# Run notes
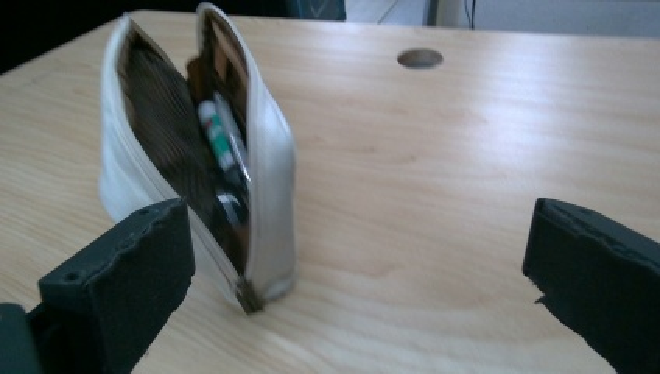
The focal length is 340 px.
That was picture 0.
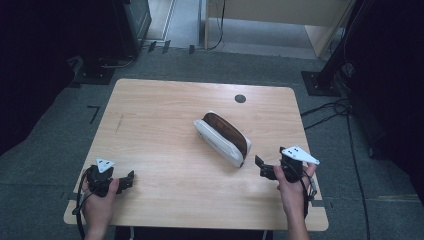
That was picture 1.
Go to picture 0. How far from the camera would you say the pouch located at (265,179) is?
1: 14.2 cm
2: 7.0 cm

1: 14.2 cm

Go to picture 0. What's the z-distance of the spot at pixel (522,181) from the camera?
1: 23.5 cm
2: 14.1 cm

1: 23.5 cm

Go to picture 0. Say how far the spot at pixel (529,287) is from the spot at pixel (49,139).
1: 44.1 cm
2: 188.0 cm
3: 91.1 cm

1: 44.1 cm

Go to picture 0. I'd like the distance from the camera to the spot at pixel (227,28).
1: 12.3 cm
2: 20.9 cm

2: 20.9 cm

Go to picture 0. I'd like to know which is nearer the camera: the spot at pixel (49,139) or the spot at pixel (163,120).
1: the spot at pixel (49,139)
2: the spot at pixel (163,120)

2: the spot at pixel (163,120)

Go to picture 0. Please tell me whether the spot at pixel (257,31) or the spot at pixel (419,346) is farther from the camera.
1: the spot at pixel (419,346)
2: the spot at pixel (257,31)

2: the spot at pixel (257,31)

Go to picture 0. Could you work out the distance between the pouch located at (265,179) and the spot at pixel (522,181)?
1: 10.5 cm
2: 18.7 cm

2: 18.7 cm

